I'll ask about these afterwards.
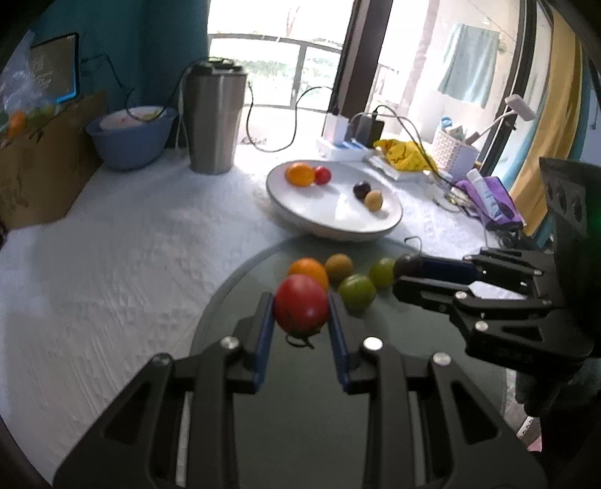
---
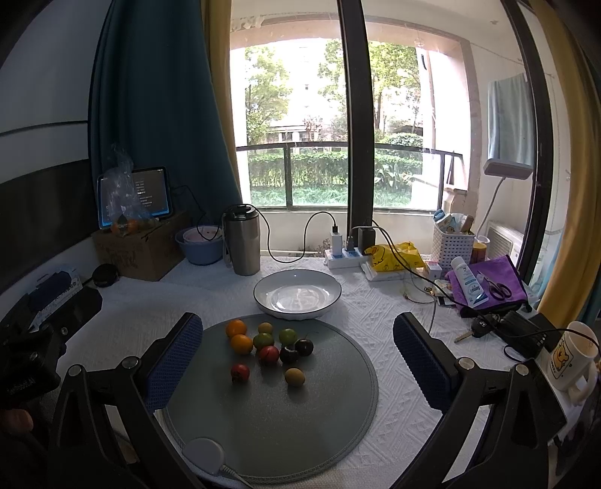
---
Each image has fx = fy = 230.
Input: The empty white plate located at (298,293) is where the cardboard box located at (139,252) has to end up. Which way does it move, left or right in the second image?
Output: right
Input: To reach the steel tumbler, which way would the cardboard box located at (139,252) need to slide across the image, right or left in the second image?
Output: right
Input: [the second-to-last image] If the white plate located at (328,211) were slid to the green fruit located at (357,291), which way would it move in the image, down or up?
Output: down
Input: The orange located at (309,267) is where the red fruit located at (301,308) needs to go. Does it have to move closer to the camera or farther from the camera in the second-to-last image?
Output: farther
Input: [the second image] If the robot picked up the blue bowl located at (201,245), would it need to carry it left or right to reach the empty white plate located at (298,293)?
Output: right
